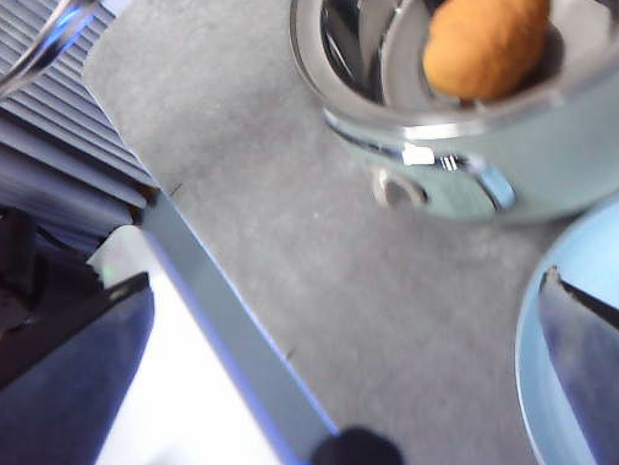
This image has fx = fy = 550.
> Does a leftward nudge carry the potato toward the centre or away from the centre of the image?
Toward the centre.
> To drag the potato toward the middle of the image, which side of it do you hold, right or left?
Left.
